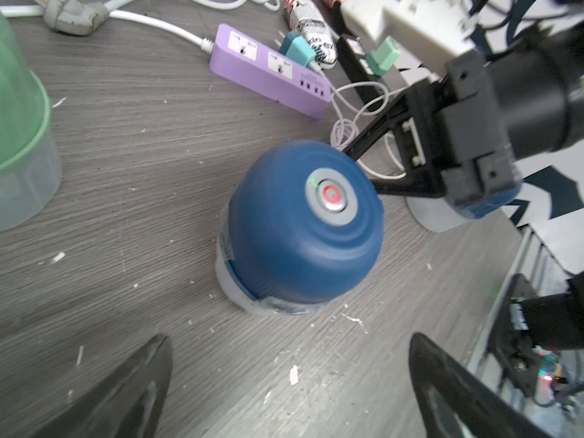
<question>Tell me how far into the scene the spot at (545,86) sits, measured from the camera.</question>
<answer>4.8 inches</answer>
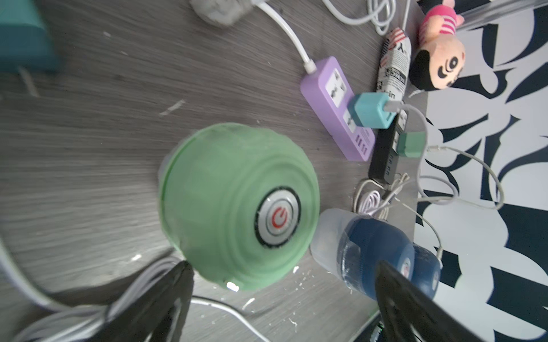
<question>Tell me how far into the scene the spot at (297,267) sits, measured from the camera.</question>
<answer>10.6 inches</answer>
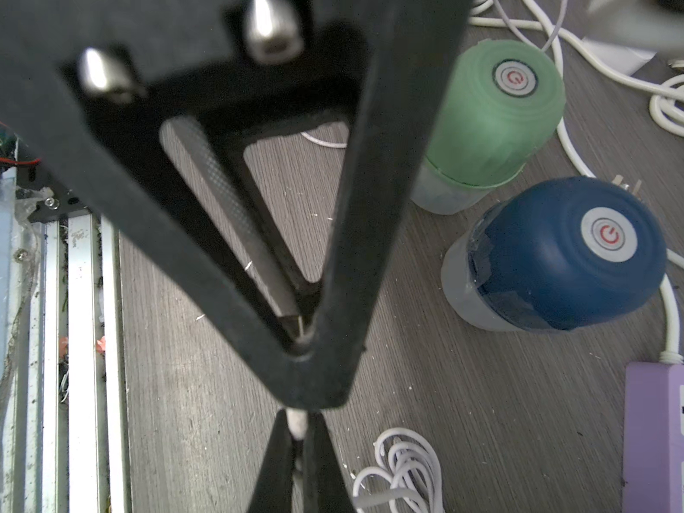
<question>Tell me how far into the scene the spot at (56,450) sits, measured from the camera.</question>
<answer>7.9 inches</answer>
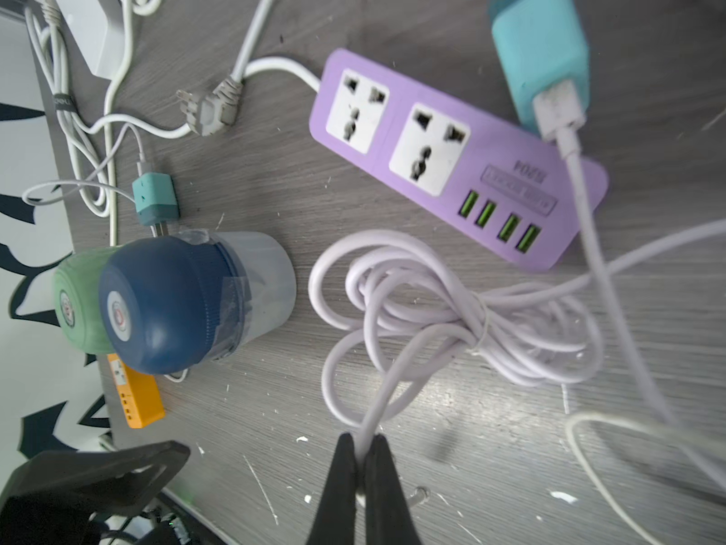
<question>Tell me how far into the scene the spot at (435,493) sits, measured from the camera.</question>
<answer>8.6 inches</answer>
